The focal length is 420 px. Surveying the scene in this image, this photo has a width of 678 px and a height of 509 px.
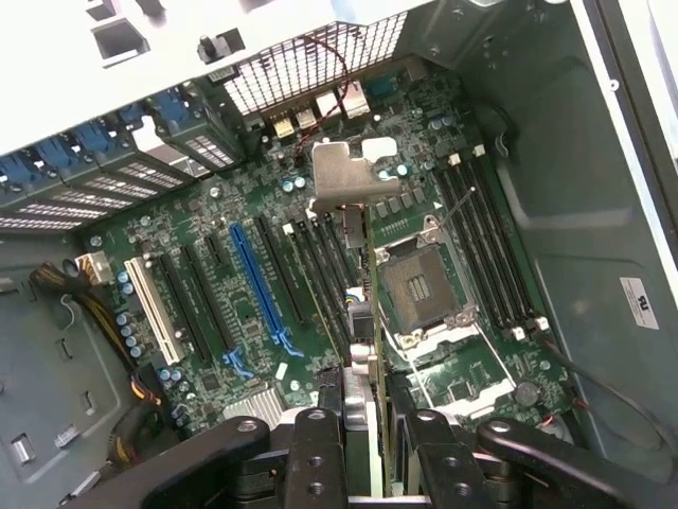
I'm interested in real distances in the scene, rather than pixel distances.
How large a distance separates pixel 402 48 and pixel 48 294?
0.29 metres

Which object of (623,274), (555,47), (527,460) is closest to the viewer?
(527,460)

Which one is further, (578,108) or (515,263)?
(515,263)

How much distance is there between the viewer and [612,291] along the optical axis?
0.813ft

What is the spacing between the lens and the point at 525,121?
269mm

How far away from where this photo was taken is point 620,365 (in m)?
0.27

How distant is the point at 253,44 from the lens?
0.18 metres

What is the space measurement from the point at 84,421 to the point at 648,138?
1.132ft

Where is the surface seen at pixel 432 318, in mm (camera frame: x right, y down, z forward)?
(75, 47, 332)

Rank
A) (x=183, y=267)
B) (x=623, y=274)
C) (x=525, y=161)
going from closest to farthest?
(x=623, y=274)
(x=525, y=161)
(x=183, y=267)

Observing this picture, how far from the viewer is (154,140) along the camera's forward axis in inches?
8.58

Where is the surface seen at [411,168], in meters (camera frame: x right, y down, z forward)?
(0.058, -0.072, 0.328)

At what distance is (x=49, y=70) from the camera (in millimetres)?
334

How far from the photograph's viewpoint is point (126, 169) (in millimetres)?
235

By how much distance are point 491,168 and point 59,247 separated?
0.33 meters

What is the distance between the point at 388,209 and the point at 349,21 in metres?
0.16

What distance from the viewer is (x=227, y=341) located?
1.072 feet

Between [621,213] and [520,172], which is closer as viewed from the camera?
[621,213]

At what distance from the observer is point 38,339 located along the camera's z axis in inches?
9.91

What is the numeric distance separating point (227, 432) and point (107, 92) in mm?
151

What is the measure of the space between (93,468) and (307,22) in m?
0.28

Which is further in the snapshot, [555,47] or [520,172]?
[520,172]

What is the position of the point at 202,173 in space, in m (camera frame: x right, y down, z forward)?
(-0.100, -0.064, 0.309)
